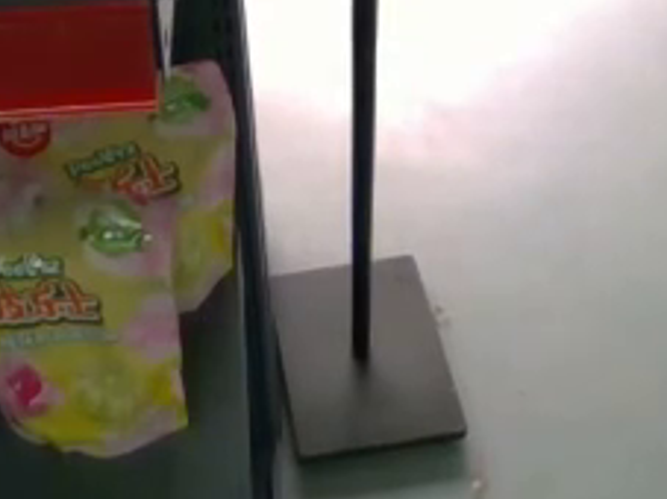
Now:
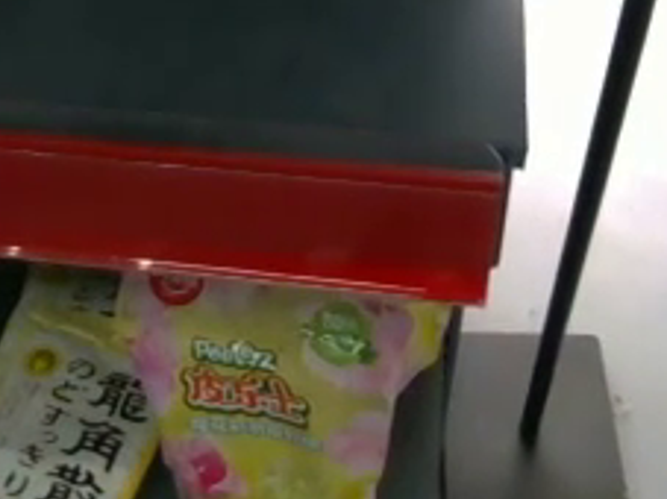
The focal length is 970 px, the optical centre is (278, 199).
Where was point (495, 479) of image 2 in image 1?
[335, 399]
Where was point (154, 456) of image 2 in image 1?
out of view
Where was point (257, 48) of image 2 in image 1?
out of view
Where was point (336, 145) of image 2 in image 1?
out of view
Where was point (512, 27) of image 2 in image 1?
out of view
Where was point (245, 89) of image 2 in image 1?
out of view
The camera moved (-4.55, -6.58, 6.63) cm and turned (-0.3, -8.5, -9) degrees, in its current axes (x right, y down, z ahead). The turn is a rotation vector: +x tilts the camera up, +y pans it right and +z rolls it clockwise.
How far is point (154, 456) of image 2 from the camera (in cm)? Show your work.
Match in image 1: out of view, so can't triangulate
Estimated depth ≈ 66.3 cm
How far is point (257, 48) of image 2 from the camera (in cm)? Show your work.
Match in image 1: out of view, so can't triangulate
Estimated depth ≈ 30.1 cm
